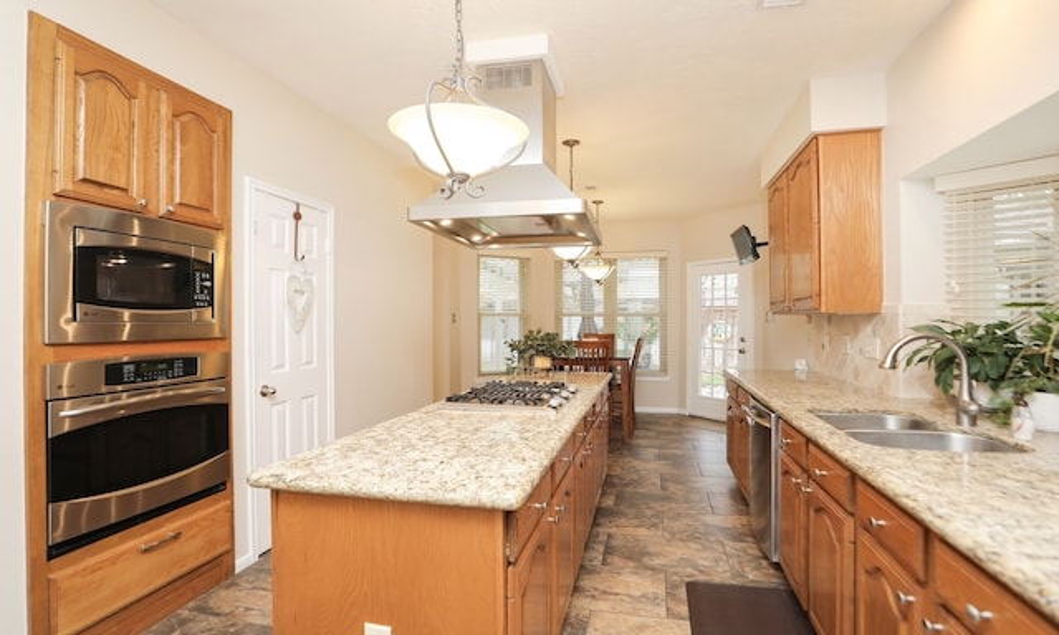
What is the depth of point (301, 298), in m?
2.982
